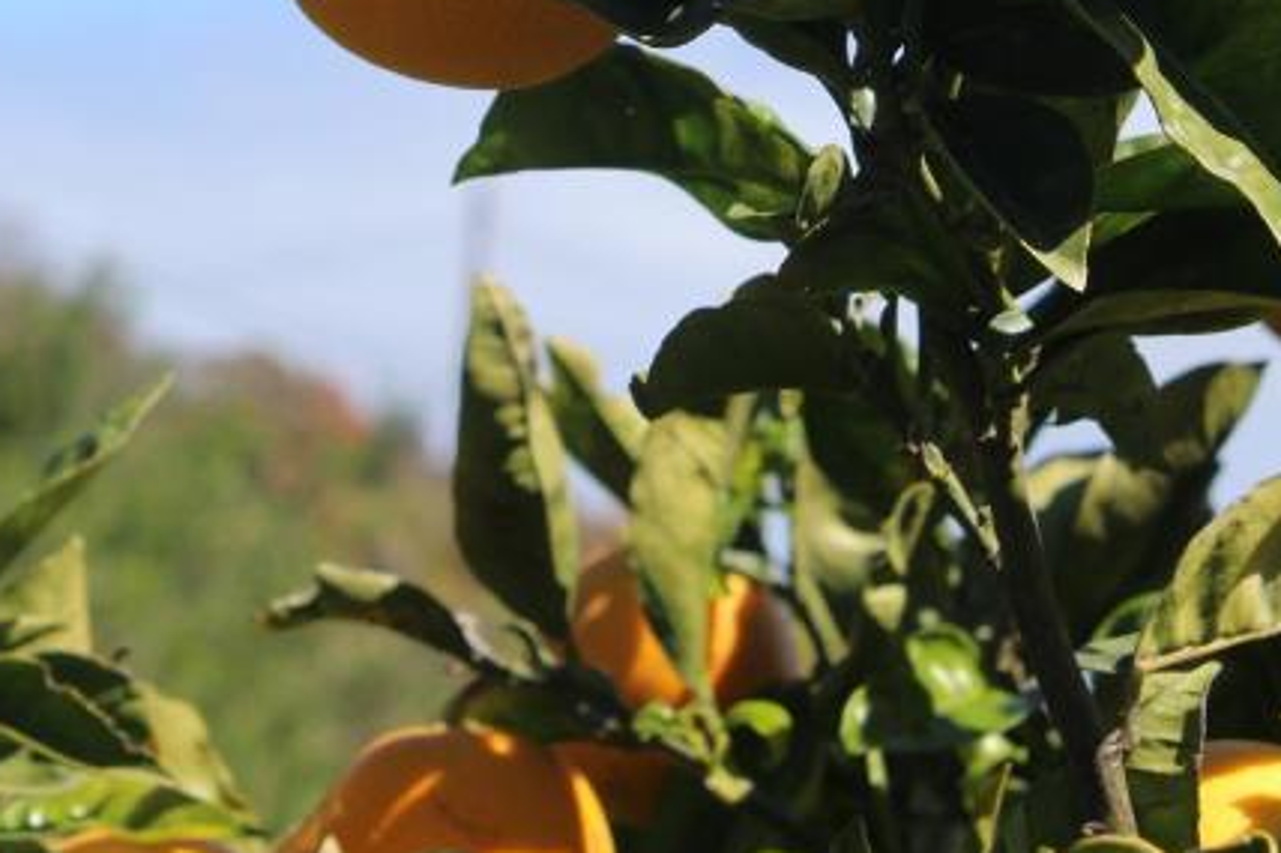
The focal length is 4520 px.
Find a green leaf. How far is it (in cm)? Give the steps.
Location: (650, 139)
Edges: (489, 109), (806, 169)
Apparent span = sqrt((806 - 489)^2 + (169 - 109)^2) = 323 px
Actual span: about 6.2 cm
Depth = focal length * actual span / apparent span = 4520 * 6.2 / 323 = 86.8 cm
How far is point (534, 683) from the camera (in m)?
1.052
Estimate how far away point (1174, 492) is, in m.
1.038
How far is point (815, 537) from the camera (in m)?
1.081
